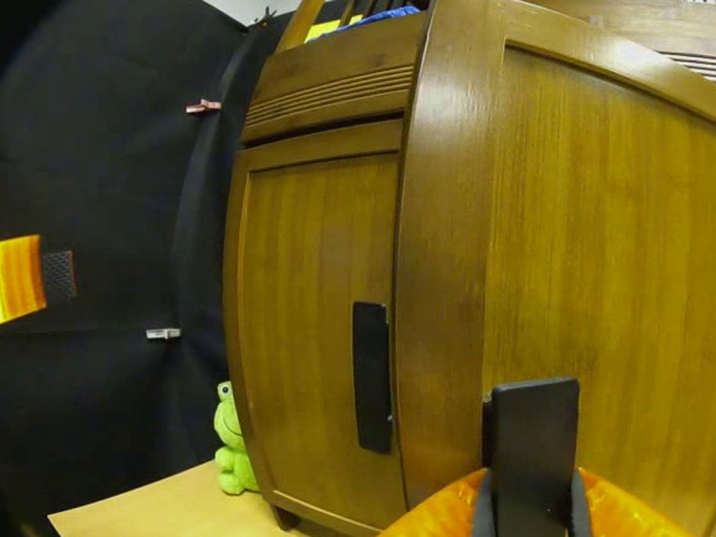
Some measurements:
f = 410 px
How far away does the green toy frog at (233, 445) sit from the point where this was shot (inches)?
23.8 inches

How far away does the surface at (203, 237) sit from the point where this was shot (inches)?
42.1 inches

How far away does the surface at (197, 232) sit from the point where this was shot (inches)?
41.9 inches

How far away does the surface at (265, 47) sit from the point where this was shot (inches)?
43.9 inches

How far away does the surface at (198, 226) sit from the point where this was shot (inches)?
42.0 inches

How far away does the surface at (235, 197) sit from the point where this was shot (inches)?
18.0 inches

